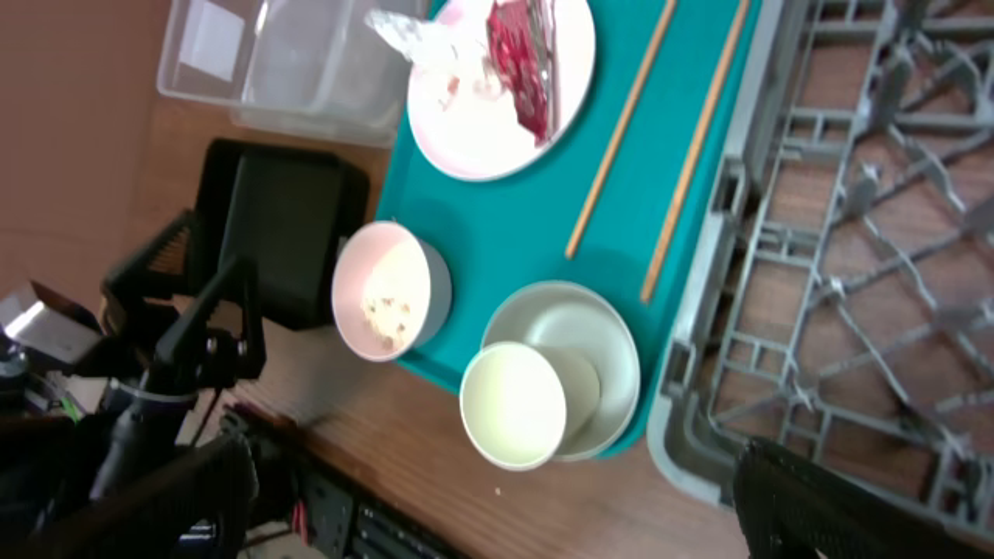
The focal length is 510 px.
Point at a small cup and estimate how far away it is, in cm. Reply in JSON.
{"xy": [530, 393], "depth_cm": 31.2}
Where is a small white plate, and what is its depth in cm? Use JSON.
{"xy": [553, 315], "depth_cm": 38.2}
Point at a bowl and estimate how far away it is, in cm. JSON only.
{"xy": [392, 281], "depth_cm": 47.5}
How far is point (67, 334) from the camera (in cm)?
29.9
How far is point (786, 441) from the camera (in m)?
0.304
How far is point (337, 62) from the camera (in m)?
0.417
